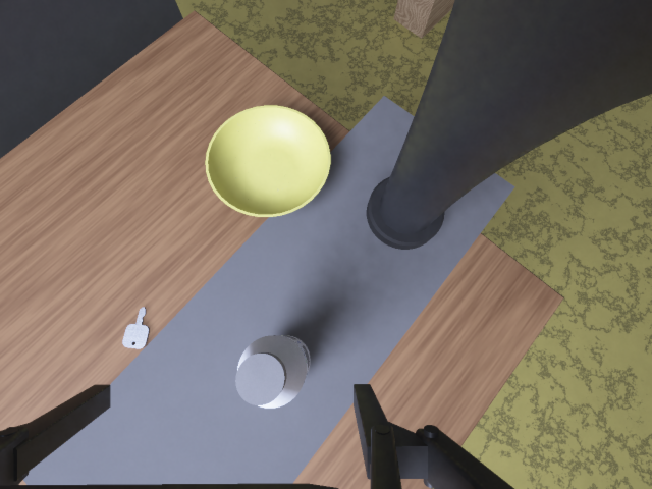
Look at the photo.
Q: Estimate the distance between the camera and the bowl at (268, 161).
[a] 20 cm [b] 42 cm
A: b
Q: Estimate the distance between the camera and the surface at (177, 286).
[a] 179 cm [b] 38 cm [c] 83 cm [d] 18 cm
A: b
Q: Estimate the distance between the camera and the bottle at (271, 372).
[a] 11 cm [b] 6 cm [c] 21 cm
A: c
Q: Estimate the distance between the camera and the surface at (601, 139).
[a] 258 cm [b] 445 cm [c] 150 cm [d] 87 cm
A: c
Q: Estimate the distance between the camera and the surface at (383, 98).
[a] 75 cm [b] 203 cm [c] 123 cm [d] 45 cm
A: d
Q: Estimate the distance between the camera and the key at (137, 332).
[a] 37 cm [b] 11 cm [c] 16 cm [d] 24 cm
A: a
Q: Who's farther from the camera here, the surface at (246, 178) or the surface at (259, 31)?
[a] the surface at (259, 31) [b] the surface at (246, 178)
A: a
